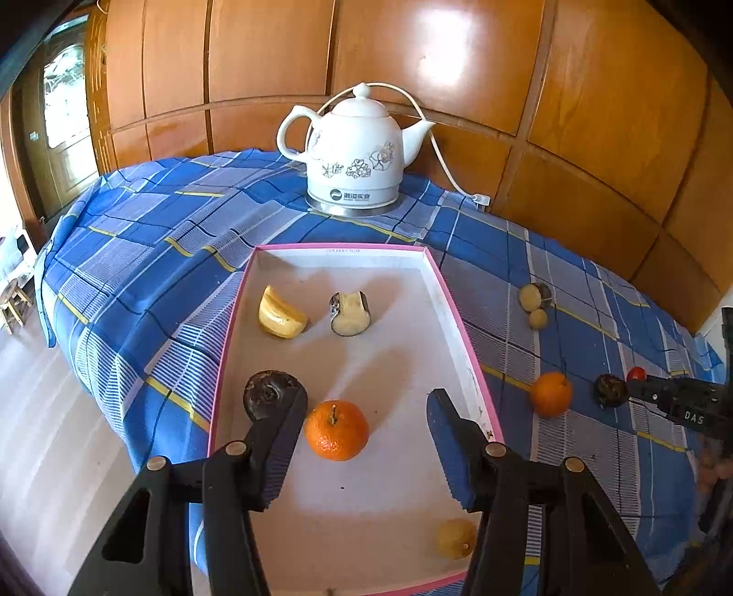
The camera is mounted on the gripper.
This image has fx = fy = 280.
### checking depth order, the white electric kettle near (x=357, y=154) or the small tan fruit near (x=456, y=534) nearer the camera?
small tan fruit

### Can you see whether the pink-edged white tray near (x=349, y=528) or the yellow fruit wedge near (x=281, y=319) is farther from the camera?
yellow fruit wedge

